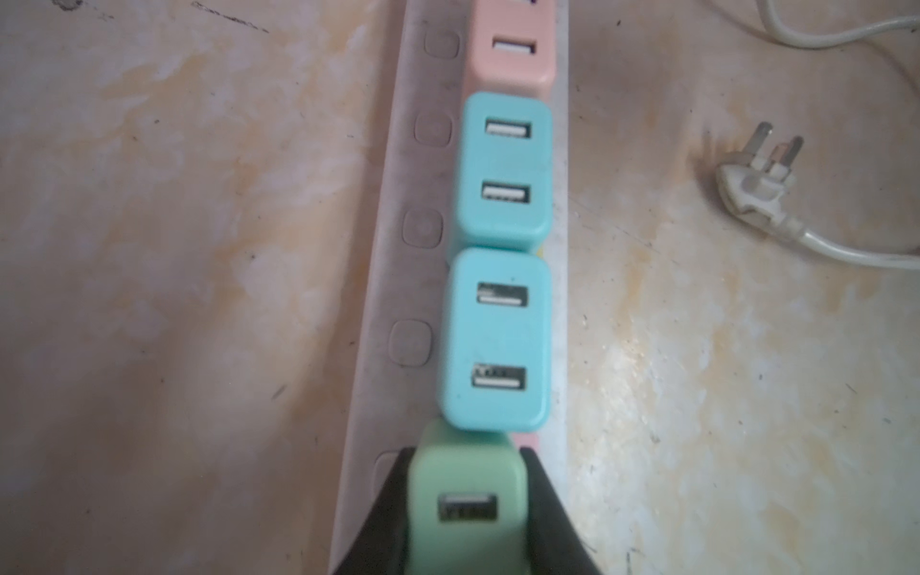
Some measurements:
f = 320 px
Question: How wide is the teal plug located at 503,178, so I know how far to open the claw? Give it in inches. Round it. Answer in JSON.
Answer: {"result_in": 1}

